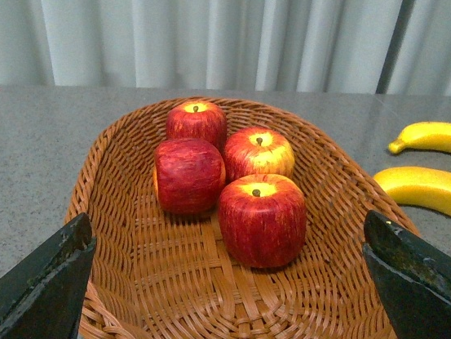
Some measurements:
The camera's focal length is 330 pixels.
Prompt: Along the gripper's forward direction, how far do the fingertips have left to the red apple at (x=195, y=118)?
Response: 23.2 centimeters.

Prompt: Along the gripper's forward direction, how far do the fingertips have left to the apple basket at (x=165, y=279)?
Response: 8.5 centimeters.

Prompt: Report the horizontal and vertical correction that brings the gripper in line with the apple basket.
Response: Left: 2.9 centimeters; down: 13.9 centimeters.

